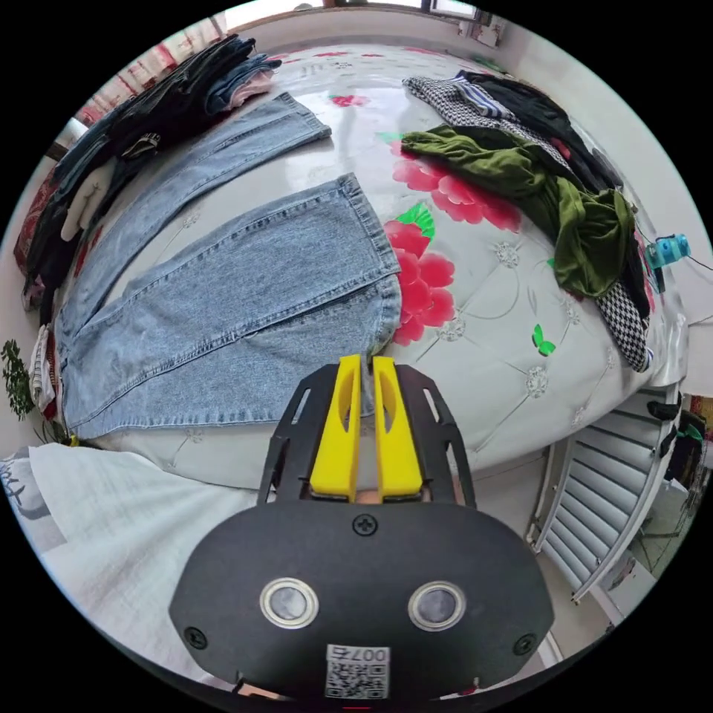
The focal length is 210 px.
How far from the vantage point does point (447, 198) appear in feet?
0.482

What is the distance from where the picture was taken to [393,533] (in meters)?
0.041

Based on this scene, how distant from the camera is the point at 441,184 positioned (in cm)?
14.6

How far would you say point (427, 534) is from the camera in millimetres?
40

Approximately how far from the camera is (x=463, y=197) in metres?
0.144

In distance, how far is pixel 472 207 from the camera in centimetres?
14.4
